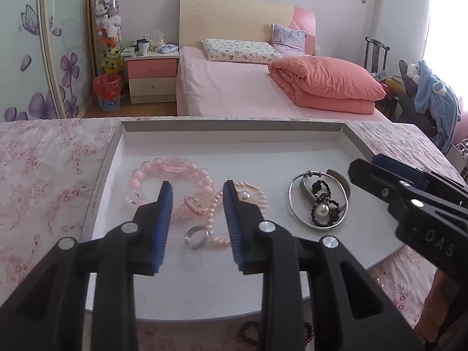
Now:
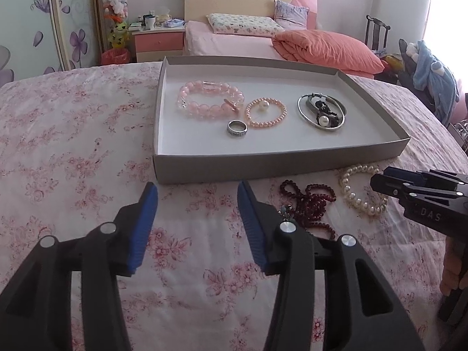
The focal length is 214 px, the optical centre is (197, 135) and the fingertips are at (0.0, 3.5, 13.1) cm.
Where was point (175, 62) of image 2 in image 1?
[134, 128]
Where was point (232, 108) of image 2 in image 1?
[193, 211]
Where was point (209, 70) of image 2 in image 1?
[176, 139]
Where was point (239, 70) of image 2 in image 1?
[215, 136]
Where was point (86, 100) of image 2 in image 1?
[35, 172]
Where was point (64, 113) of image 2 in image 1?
[12, 187]
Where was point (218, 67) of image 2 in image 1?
[187, 133]
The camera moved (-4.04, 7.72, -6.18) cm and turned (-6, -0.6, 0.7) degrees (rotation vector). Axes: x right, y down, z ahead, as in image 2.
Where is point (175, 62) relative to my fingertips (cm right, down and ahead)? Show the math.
Match in image 1: (134, 128)
Lens distortion: too large to triangulate
Depth by eye ≈ 30.9 cm
Right of the camera ≈ -3.4 cm
Down from the camera ≈ -11.1 cm
From the fingertips = (right, down, depth) − fingertips = (-3.4, -11.1, 30.9) − (0.0, 3.5, 13.1) = (-3.4, -14.6, 17.8) cm
Is that point where the fingertips would close? no
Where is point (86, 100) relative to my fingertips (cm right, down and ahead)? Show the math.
Match in image 1: (35, 172)
Lens distortion: too large to triangulate
Depth by eye ≈ 27.2 cm
Right of the camera ≈ -15.9 cm
Down from the camera ≈ -5.1 cm
From the fingertips = (right, down, depth) − fingertips = (-15.9, -5.1, 27.2) − (0.0, 3.5, 13.1) = (-15.9, -8.6, 14.1) cm
Is that point where the fingertips would close? no
